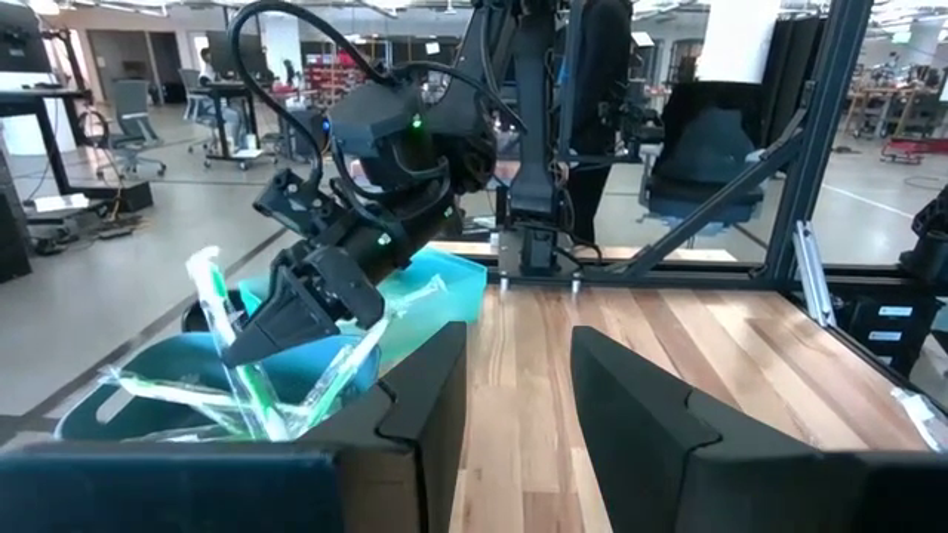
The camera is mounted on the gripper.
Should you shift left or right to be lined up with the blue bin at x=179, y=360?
left
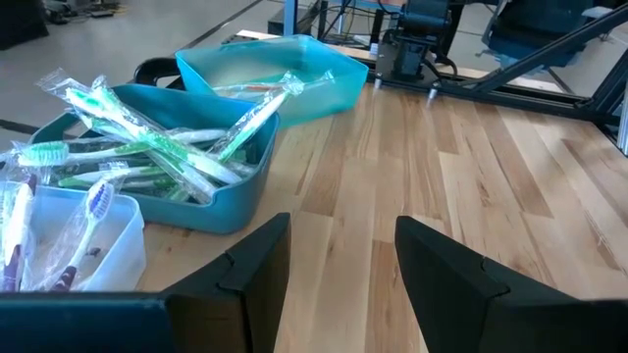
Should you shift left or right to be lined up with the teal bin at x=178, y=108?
left
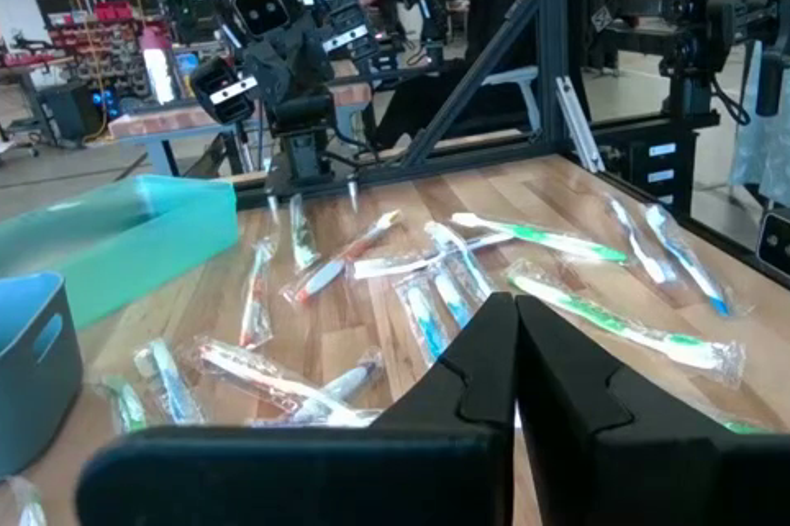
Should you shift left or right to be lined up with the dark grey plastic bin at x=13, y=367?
left
